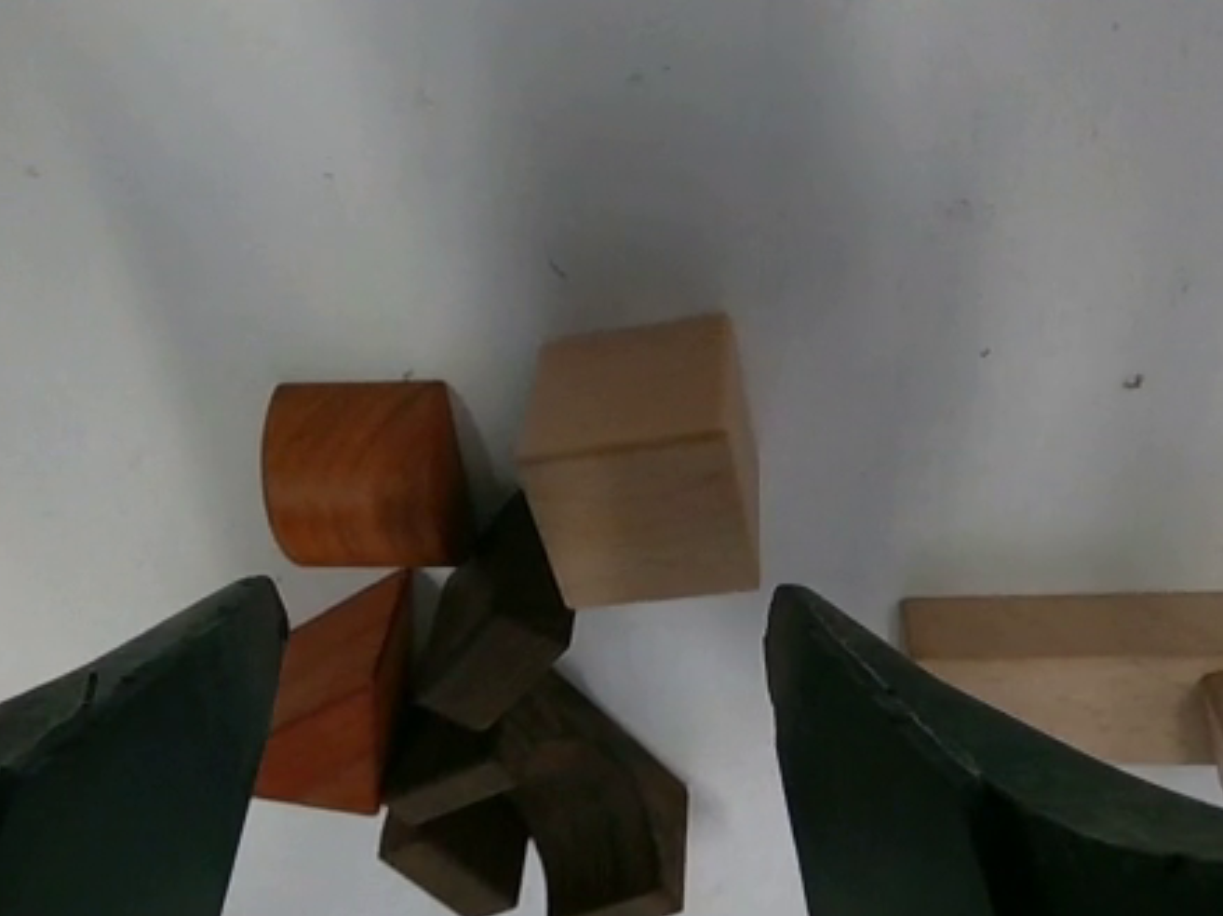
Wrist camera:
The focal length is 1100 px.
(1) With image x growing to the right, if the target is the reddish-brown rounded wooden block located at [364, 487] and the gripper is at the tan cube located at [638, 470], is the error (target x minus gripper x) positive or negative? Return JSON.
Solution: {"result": "negative"}
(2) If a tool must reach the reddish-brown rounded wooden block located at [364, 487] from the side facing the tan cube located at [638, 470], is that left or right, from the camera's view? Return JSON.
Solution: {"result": "right"}
